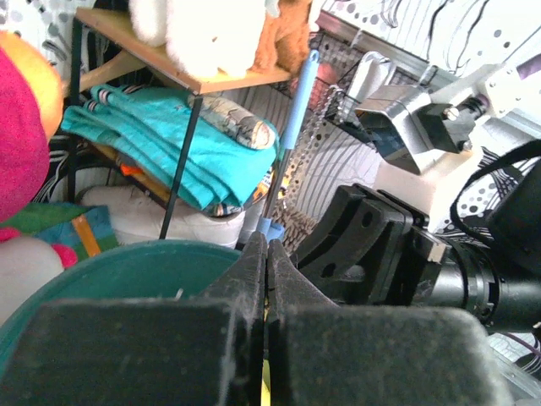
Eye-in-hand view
[INFO] larger camera distance the spot at pixel (223, 289) or the spot at pixel (209, 103): the spot at pixel (209, 103)
[INFO] depth of the spot at pixel (306, 192): 900 millimetres
[INFO] greater camera distance (the spot at pixel (340, 100), the spot at pixel (313, 186)): the spot at pixel (313, 186)
[INFO] sensor-to-spot at pixel (309, 167) distance: 867 millimetres
